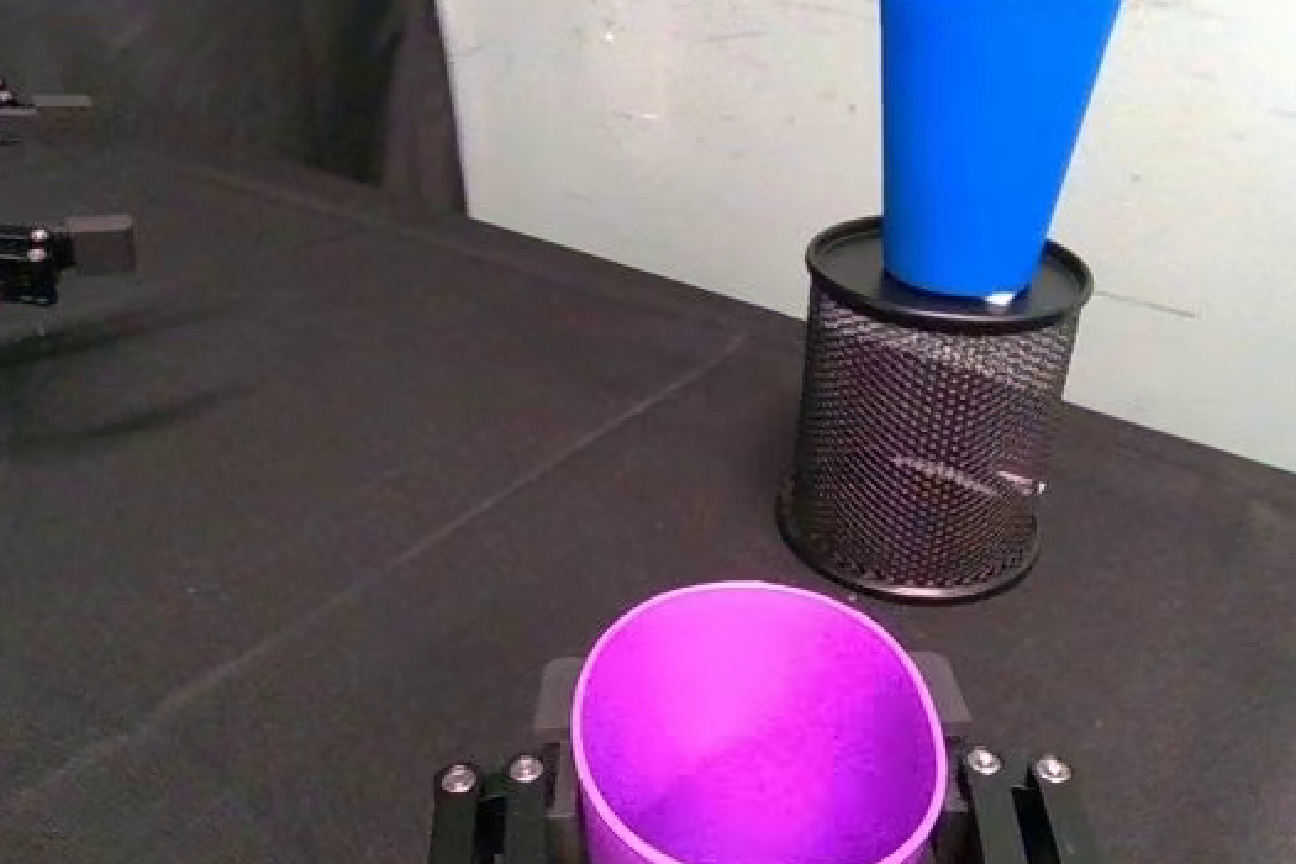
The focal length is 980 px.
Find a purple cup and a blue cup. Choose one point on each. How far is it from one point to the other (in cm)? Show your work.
Purple cup: pixel (756, 726), depth ≈ 16.7 cm
Blue cup: pixel (991, 53), depth ≈ 24.1 cm
Gap in the image plane ≈ 15.6 cm
Depth gap = 24.1 - 16.7 = 7.4 cm
Distance = √(gap in the image plane² + depth gap²) = √(15.6² + 7.4²) = 17.3 cm
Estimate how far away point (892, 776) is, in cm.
15.2
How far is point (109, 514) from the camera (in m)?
0.34
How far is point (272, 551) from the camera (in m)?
0.32
